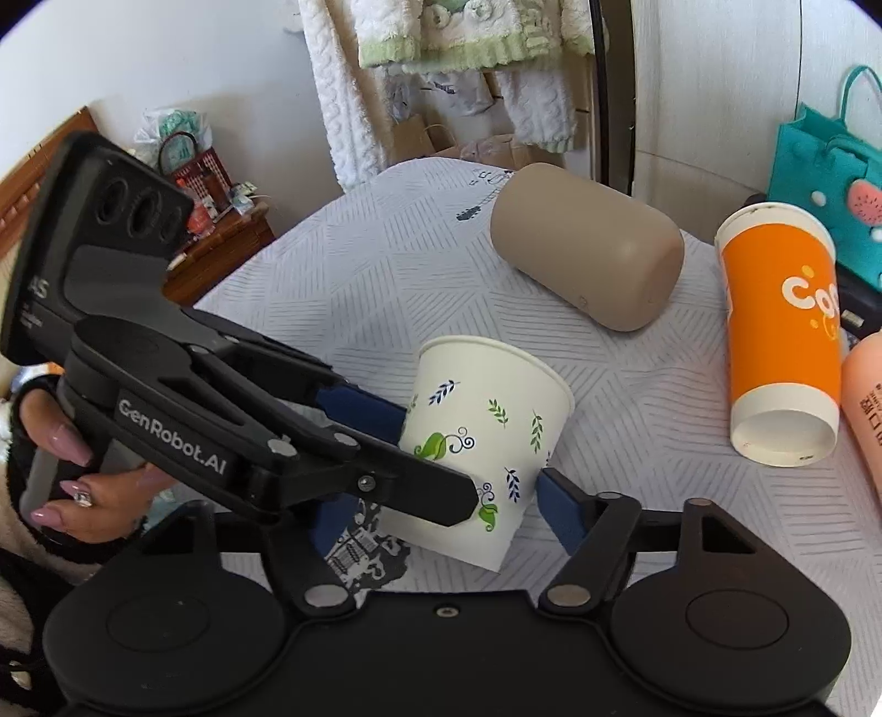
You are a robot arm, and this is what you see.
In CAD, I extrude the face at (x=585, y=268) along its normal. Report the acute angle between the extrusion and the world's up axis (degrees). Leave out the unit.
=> 74
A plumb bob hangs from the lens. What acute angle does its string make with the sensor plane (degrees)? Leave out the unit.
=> 49
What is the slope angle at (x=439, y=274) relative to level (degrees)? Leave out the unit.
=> 0
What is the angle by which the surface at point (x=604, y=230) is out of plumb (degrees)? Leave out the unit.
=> 61
